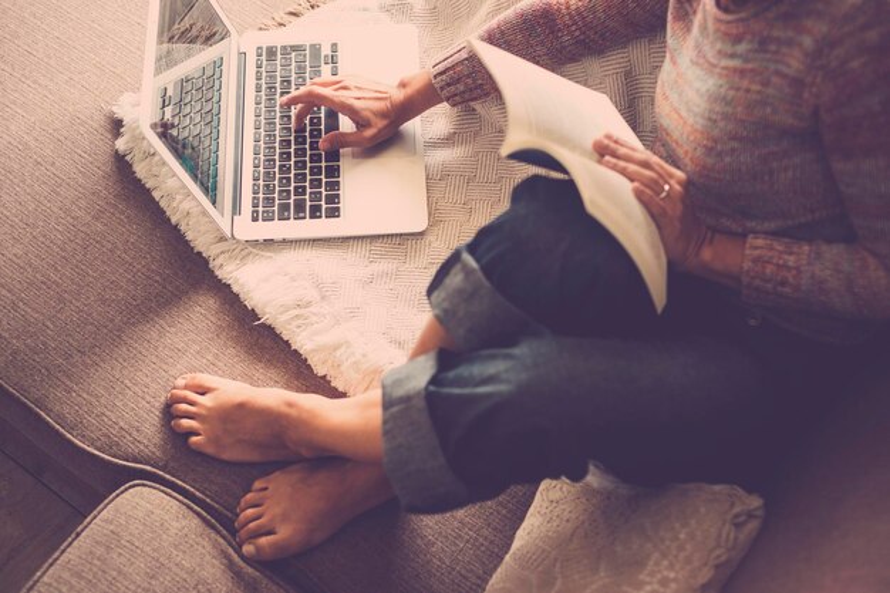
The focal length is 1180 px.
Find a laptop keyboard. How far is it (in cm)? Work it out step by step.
Pixel: (289, 148)
Opposite edges: (290, 44), (295, 219)
Size in pixels = √((295 - 290)² + (219 - 44)²) = 175 px
Physical size ≈ 26.2 cm
Depth = focal length · physical size / size in pixels = 1180 · 26.2 / 175 = 176.7 cm
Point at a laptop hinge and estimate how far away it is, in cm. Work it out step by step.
Pixel: (239, 135)
Opposite edges: (236, 215), (242, 51)
Size in pixels = √((242 - 236)² + (215 - 51)²) = 164 px
Physical size ≈ 24.6 cm
Depth = focal length · physical size / size in pixels = 1180 · 24.6 / 164 = 177.0 cm
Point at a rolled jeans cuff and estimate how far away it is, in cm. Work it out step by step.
Pixel: (415, 441)
Opposite edges: (401, 366), (430, 511)
Size in pixels = √((430 - 401)² + (511 - 366)²) = 148 px
Physical size ≈ 17.5 cm
Depth = focal length · physical size / size in pixels = 1180 · 17.5 / 148 = 139.5 cm
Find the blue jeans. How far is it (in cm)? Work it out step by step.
Pixel: (589, 369)
Opposite edges: (388, 373), (845, 373)
Size in pixels = 845 - 388 = 457 px
Physical size ≈ 53.9 cm
Depth = focal length · physical size / size in pixels = 1180 · 53.9 / 457 = 139.2 cm
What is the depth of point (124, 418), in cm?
163.2
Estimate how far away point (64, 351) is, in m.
1.658
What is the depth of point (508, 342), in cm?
141.0
